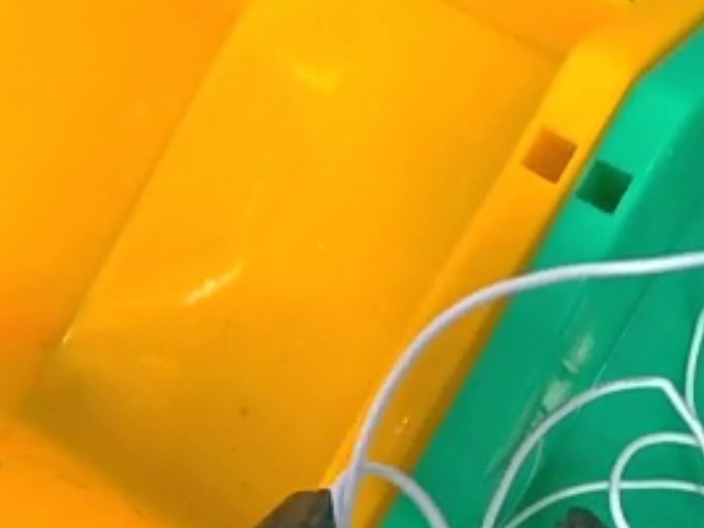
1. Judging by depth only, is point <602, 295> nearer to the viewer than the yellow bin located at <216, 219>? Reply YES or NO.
YES.
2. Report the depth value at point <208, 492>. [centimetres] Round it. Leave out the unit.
25
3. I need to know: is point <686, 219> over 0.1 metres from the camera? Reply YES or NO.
YES.
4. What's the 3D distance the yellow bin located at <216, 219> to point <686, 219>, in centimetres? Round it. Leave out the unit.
11
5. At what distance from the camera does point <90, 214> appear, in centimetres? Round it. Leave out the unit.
25
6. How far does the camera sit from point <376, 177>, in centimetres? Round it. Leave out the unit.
25
